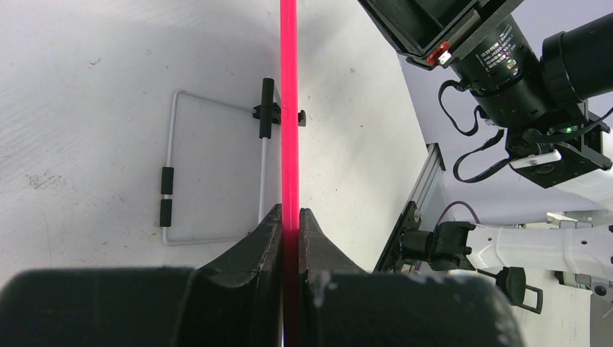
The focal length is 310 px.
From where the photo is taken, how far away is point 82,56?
249 mm

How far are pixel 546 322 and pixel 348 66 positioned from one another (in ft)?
8.20

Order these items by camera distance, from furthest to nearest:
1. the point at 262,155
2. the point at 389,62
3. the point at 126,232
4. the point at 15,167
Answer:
the point at 389,62 → the point at 262,155 → the point at 126,232 → the point at 15,167

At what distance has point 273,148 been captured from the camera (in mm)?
403

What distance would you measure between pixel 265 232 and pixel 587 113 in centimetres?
30.8

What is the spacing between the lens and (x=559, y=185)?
1.047ft

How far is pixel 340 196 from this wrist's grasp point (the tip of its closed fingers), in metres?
0.37

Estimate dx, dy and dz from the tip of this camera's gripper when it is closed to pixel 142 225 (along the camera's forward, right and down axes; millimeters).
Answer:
(132, -142, 26)

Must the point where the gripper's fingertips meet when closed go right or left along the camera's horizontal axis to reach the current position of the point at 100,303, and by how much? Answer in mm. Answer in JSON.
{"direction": "left", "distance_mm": 16}

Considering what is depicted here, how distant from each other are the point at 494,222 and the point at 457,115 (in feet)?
1.15

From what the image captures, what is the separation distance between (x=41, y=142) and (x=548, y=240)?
2.029 ft

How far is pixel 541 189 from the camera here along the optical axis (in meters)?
0.74

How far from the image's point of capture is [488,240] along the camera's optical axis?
1.719 ft

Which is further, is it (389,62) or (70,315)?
(389,62)

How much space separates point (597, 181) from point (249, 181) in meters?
0.36

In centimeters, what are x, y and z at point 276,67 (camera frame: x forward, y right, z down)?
(40.7, -3.7, -14.3)

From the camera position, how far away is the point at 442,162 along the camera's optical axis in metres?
0.84

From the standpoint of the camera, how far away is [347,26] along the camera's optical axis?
52.9 cm

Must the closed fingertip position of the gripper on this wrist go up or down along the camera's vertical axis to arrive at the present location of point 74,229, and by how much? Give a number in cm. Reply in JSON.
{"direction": "down", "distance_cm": 2.4}

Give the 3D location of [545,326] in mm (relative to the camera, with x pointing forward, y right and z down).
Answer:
(2083, 1623, 1003)

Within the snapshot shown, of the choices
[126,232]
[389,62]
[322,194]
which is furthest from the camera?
[389,62]

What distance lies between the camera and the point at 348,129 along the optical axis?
1.730 ft

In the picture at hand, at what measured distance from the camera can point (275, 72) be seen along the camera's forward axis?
15.96 inches

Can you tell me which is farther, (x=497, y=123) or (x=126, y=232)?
(x=497, y=123)

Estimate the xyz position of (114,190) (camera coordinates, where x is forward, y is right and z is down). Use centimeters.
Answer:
(26.6, -16.3, 1.1)

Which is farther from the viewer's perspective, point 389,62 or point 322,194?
point 389,62

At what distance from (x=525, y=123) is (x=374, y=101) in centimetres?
33.2
